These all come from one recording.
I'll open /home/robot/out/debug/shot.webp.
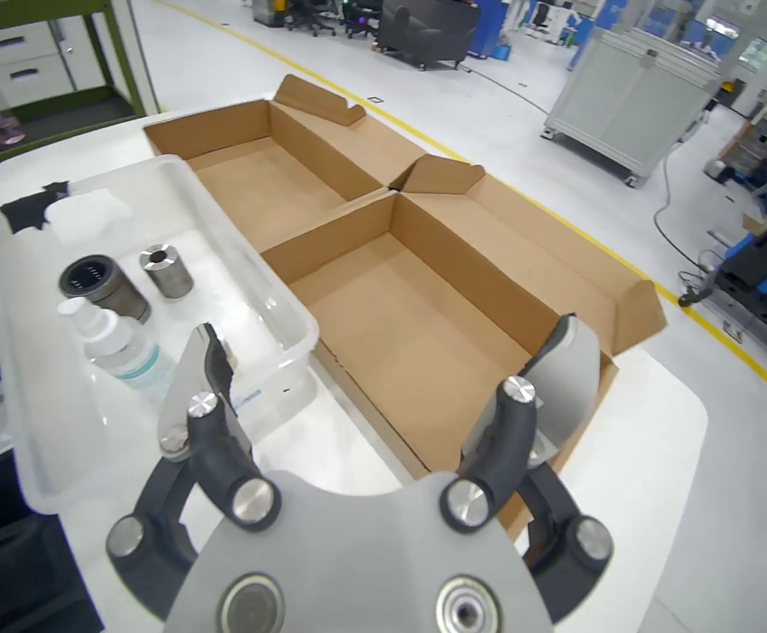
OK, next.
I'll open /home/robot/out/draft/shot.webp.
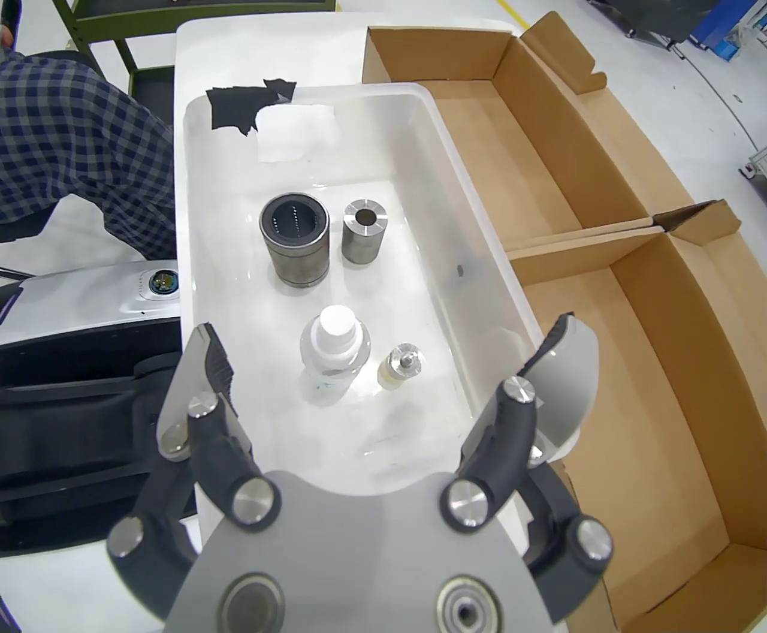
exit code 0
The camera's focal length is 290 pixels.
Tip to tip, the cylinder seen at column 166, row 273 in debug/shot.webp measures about 6.2 cm.
